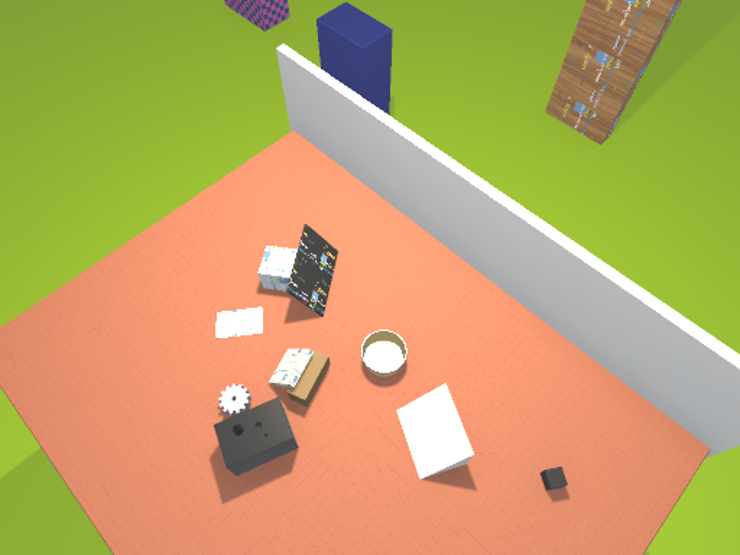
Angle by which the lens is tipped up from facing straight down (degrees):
31
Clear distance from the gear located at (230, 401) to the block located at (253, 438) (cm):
2.0
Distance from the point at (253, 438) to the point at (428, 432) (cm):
27.5
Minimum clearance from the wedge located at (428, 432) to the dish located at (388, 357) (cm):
5.9
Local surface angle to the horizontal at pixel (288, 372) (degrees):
44
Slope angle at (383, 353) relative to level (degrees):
0
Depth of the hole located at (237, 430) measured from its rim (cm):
3.3
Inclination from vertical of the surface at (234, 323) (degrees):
90
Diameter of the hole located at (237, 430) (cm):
1.8
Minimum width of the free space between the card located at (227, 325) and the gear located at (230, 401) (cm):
9.8
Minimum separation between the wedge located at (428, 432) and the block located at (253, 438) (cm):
17.3
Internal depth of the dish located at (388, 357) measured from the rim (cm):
3.0
